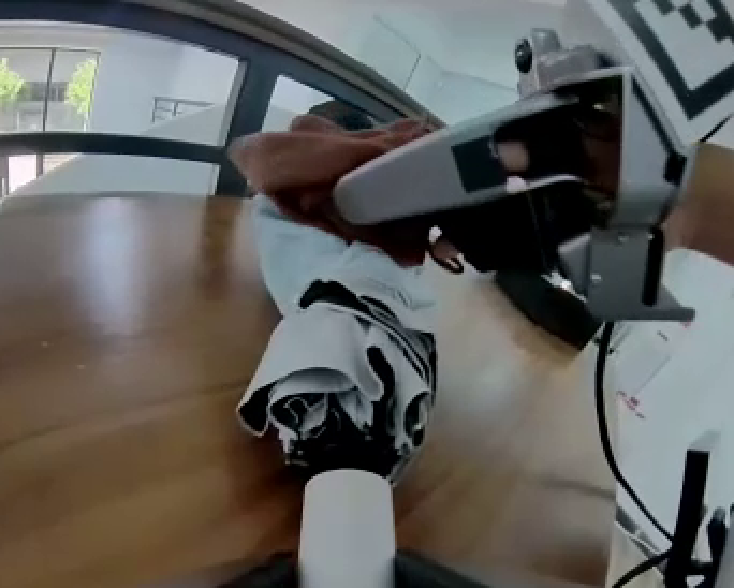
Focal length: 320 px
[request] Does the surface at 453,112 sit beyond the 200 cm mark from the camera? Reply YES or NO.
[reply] YES.
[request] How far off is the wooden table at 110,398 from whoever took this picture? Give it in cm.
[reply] Looks like 12.0 cm.
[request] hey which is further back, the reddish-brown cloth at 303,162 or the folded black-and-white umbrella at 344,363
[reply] The reddish-brown cloth is deeper.
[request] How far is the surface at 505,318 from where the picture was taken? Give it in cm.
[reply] Somewhere near 51.6 cm.
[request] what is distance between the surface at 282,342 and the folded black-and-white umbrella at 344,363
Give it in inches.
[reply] I get 1.1 in.
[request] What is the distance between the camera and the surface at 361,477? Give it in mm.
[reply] 93 mm.
